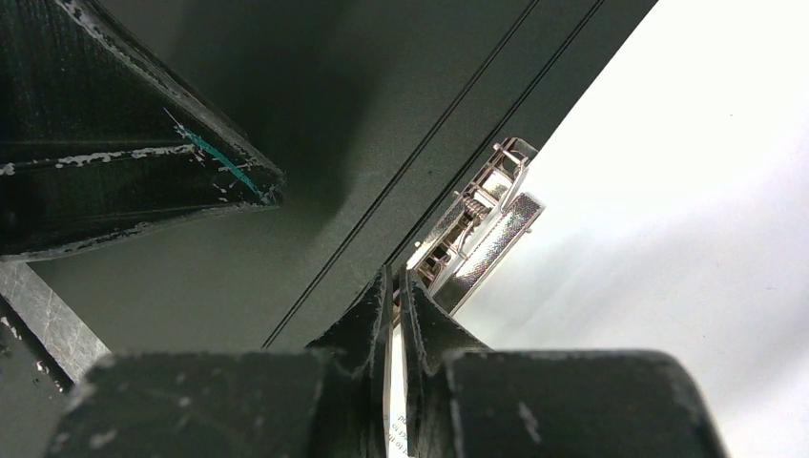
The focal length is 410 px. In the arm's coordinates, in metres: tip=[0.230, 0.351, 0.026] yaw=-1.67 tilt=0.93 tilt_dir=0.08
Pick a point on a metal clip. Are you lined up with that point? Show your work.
Metal clip: pixel (476, 233)
Going straight down, the gripper lands at: (410, 272)
Error right in the picture ≈ 0.026 m
Error up in the picture ≈ 0.017 m
Picture right, in the arm's axes = (cos(yaw), sin(yaw)) = (cos(-1.67), sin(-1.67)) = (-0.099, -0.995)
Picture up, in the arm's axes = (-sin(yaw), cos(yaw)) = (0.995, -0.099)
Move = error right × picture right + error up × picture up = 0.026 × (-0.099, -0.995) + 0.017 × (0.995, -0.099) = (0.014, -0.028) m
New position = tip + move = (0.230, 0.351) + (0.014, -0.028) = (0.244, 0.323) m
Length of the move = √(0.014² + (-0.028)²) = 0.031 m
Lined up (within 0.02 m)? 0.031 ≥ 0.02, so no
